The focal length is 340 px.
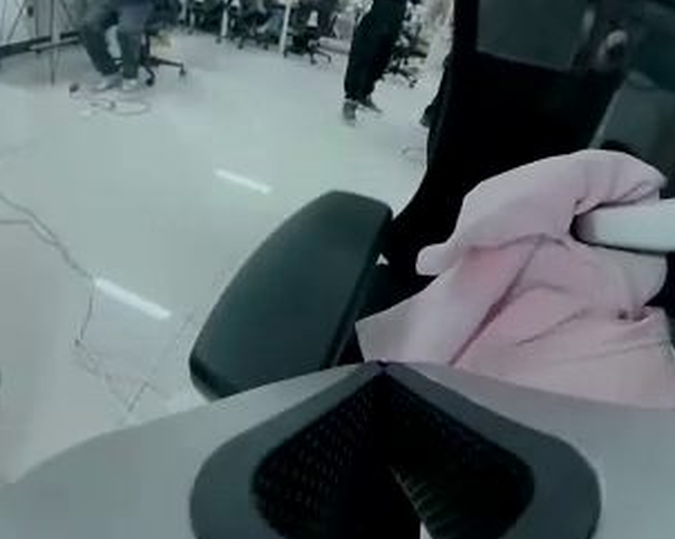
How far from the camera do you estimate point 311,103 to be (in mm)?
2548

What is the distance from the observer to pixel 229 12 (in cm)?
355.5

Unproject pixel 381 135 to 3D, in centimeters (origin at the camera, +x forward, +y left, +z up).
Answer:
(231.0, -30.7, 97.3)

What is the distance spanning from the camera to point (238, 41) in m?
3.896

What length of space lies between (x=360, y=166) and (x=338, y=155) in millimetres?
163

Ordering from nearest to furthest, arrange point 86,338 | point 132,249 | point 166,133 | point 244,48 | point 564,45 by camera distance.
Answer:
1. point 564,45
2. point 86,338
3. point 132,249
4. point 166,133
5. point 244,48

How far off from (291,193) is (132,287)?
801mm

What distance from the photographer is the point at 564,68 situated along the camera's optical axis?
0.343 meters

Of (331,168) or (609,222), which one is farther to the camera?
(331,168)

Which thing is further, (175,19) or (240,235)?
(175,19)

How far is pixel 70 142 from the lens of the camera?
1.449 metres

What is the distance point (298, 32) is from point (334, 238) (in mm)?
4403

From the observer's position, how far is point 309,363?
0.642 ft

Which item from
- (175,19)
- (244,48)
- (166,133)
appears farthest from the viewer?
(244,48)

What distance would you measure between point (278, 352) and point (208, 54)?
404.1 centimetres

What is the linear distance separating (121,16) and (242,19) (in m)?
2.460

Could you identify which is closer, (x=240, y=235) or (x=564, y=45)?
(x=564, y=45)

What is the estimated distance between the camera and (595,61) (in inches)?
12.82

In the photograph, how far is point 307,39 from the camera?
362.4 centimetres

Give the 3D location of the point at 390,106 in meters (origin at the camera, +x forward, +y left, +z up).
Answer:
(2.934, -0.482, 1.549)

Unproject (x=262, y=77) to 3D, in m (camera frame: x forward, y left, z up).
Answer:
(2.856, 0.760, 1.781)

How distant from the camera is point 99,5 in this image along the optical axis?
5.431 feet

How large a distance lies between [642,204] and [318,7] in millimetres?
4292
